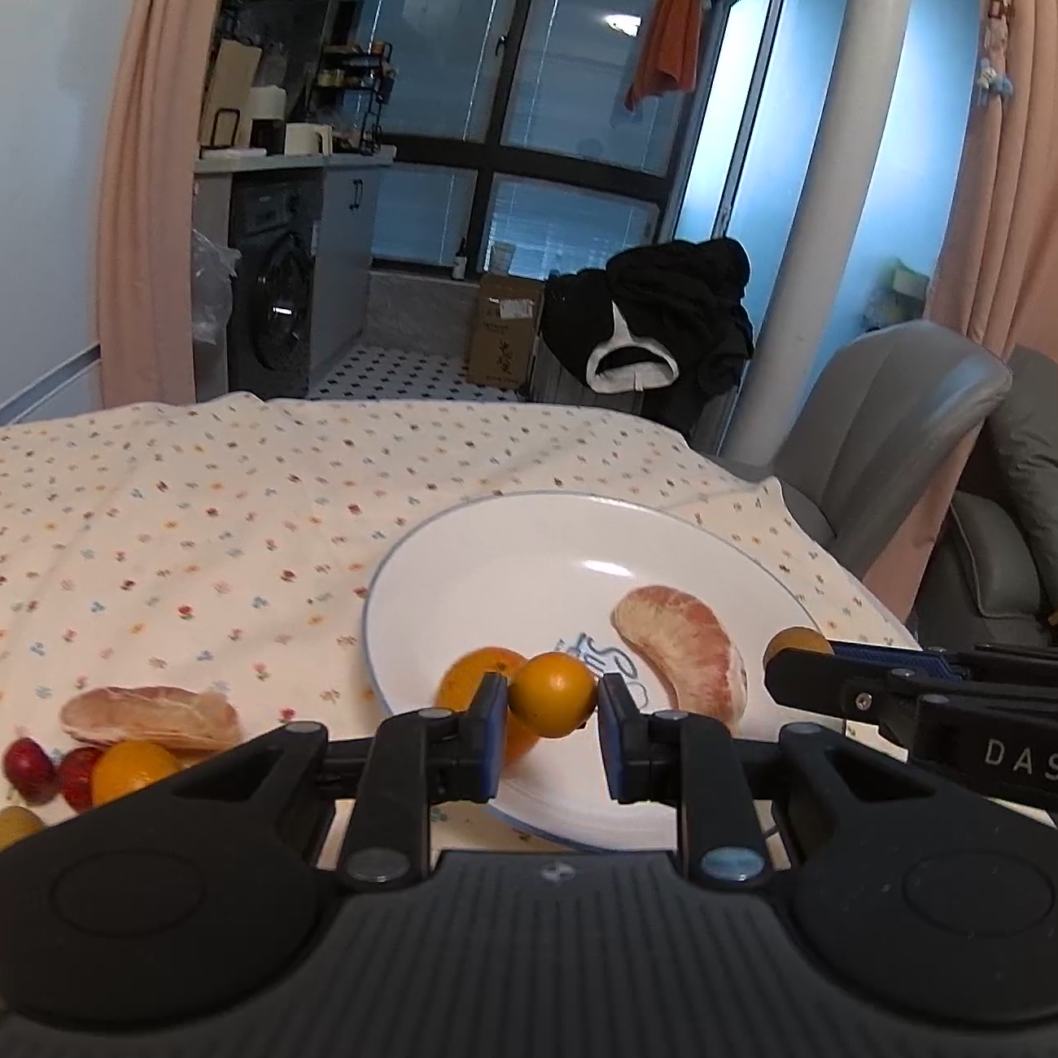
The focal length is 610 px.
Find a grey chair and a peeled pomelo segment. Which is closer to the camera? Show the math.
Grey chair: pixel (896, 424), depth ≈ 95.1 cm
Peeled pomelo segment: pixel (684, 651), depth ≈ 27.0 cm
Comparison: 27.0 < 95.1
Answer: peeled pomelo segment
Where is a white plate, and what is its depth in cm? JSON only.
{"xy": [528, 536], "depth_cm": 30.9}
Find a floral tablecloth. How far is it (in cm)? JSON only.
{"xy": [154, 530], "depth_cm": 28.7}
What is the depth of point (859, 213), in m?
0.979
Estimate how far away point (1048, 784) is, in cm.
8.6
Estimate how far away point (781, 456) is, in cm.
124.7
